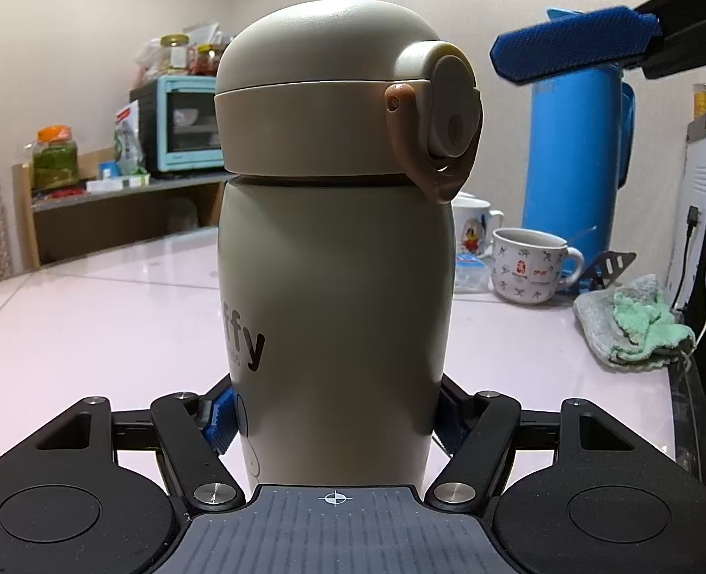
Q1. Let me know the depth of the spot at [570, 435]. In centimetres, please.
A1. 7.6 centimetres

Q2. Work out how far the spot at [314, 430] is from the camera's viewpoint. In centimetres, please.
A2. 9.4 centimetres

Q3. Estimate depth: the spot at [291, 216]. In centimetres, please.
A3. 7.9 centimetres

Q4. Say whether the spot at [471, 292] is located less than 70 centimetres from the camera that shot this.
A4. yes

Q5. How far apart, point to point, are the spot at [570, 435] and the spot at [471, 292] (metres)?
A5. 0.378 metres

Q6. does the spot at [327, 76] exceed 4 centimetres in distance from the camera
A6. yes

